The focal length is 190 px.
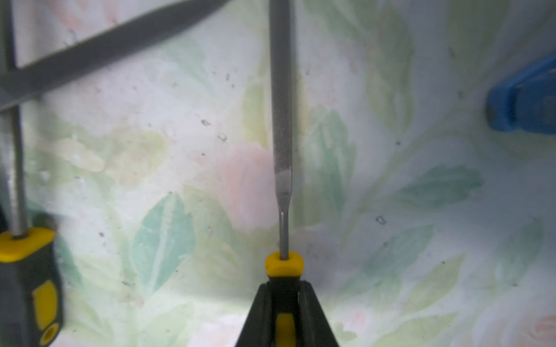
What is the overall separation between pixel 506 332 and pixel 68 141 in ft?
0.89

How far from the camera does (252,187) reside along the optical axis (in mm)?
89

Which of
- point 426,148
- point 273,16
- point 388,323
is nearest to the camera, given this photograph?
point 273,16

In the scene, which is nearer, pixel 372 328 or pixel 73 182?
pixel 73 182

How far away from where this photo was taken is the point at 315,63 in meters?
0.08

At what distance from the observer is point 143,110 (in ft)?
0.25

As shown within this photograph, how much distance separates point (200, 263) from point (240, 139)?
0.06 metres

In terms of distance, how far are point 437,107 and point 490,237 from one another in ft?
0.27

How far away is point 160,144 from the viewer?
0.08 m

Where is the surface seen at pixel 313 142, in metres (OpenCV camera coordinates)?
(0.015, -0.014, 0.086)

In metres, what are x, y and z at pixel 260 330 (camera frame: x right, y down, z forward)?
(-0.006, 0.048, 0.065)

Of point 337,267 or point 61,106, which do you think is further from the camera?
point 337,267

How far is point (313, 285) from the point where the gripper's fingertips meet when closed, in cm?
2.3

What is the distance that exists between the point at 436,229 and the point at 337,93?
87 mm

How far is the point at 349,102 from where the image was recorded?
82 millimetres

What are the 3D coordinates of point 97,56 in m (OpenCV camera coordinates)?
(-0.065, -0.040, 0.069)

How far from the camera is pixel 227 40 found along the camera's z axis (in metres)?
0.07

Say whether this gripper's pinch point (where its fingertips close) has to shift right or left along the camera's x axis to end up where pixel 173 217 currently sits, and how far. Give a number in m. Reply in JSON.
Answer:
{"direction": "left", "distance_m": 0.049}

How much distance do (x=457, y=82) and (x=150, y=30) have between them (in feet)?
0.41

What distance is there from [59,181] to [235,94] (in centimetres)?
8.0

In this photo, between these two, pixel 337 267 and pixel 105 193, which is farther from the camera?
pixel 337 267

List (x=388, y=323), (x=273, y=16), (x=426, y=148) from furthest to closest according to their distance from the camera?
(x=388, y=323) → (x=426, y=148) → (x=273, y=16)

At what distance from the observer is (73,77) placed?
0.232 ft

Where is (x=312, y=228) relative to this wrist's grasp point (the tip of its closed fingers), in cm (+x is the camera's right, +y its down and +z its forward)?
(1.6, -2.7, 0.2)

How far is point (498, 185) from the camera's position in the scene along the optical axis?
10.0 centimetres

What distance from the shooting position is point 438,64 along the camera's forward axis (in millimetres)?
81

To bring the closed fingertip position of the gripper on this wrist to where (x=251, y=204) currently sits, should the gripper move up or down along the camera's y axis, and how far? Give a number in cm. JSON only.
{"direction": "up", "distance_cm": 3.9}
